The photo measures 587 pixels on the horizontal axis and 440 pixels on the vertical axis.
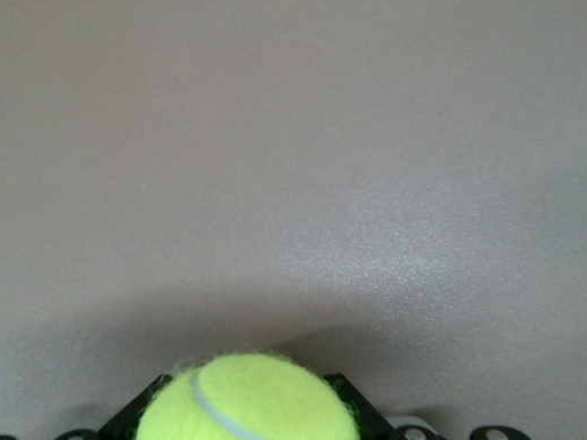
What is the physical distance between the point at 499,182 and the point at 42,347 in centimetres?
18.1

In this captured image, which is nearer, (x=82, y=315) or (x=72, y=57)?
(x=82, y=315)

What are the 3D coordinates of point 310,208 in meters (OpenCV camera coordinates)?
(0.006, -0.004, 0.166)

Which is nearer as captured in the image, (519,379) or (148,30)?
(519,379)

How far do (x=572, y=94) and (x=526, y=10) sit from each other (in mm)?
39

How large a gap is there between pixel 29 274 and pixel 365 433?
138 mm

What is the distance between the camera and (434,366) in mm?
151

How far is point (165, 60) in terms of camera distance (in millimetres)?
184

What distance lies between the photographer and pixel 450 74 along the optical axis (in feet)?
0.573

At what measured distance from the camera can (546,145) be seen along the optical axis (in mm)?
166

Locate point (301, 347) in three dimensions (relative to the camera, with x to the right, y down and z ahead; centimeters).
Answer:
(0.3, 4.5, 15.6)

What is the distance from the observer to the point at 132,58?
18.5 cm

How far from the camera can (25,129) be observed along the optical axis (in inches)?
7.13

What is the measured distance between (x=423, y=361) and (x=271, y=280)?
0.060 metres

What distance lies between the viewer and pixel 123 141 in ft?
0.581

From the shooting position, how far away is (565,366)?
149 millimetres

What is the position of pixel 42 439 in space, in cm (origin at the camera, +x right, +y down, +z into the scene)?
(-9.1, 8.0, 15.4)

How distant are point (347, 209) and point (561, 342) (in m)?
0.086

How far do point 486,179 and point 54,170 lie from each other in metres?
0.169

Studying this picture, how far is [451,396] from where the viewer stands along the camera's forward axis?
0.149 meters
